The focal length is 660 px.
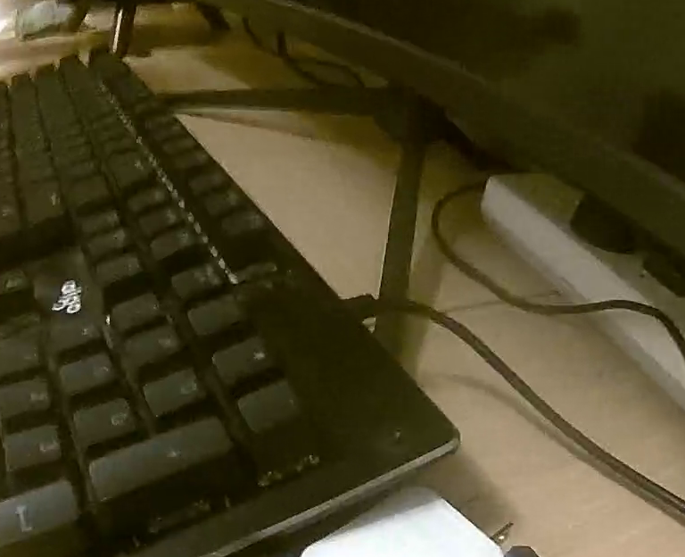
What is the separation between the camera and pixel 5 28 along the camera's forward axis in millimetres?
796

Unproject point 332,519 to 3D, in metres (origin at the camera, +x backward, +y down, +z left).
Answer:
(-0.152, 0.057, 0.003)

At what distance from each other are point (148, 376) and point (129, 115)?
0.675ft

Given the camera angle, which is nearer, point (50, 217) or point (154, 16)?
point (50, 217)

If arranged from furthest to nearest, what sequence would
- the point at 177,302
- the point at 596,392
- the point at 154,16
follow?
the point at 154,16 → the point at 596,392 → the point at 177,302

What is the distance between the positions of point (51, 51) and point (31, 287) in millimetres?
618

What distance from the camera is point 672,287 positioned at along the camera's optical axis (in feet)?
0.876

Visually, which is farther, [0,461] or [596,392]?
[596,392]

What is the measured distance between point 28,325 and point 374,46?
0.170m

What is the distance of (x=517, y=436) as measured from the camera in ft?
0.736

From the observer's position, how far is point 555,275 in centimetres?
30.9

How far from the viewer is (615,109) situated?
0.166m

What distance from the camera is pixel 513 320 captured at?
28.9cm

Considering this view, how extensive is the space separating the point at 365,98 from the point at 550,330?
24.1 centimetres

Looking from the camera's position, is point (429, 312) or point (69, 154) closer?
point (429, 312)

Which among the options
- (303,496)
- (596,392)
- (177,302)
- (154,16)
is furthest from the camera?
(154,16)

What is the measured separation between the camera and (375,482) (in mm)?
152

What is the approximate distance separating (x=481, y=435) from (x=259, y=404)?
9.4 cm

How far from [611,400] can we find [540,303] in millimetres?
67

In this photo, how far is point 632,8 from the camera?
15.5cm

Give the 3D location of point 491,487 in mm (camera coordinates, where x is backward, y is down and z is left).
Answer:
(-203, 66, -48)

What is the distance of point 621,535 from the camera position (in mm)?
188

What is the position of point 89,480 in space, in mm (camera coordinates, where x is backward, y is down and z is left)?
(-146, 46, 61)
